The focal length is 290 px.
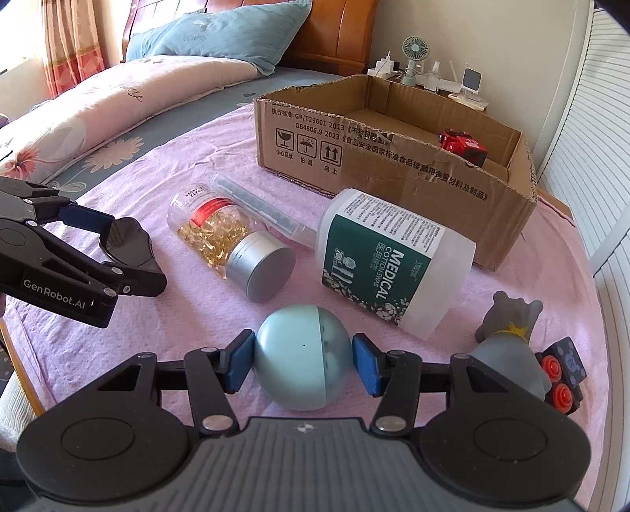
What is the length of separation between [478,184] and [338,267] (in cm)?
11.6

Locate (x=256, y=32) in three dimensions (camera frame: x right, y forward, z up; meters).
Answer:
(-0.178, 0.795, 0.863)

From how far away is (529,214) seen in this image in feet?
0.52

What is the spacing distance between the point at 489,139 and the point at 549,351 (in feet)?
1.05

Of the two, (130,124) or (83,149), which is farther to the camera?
(130,124)

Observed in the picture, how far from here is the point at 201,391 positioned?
6.9 centimetres

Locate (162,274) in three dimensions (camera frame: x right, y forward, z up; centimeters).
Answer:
(-9.4, 17.7, -0.2)

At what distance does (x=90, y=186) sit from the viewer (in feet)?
1.36

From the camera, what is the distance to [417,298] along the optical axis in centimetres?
14.7

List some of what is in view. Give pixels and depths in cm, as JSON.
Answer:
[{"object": "pink cloth", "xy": [532, 284], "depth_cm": 20.7}, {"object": "pale blue plastic ball", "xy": [301, 357], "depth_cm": 12.0}, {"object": "small red toy car", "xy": [463, 147], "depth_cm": 29.0}, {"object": "white bottle", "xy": [394, 272], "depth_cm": 14.6}, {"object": "brown cardboard box", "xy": [394, 169], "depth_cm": 20.7}]

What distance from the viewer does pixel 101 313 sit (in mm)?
112

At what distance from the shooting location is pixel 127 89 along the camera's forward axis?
1.696 ft

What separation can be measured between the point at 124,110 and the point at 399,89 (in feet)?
1.94

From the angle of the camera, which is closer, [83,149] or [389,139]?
[389,139]

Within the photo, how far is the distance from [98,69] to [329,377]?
3048mm

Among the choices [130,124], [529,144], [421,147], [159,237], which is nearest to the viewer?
[421,147]

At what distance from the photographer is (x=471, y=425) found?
5.1cm

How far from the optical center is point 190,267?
202mm
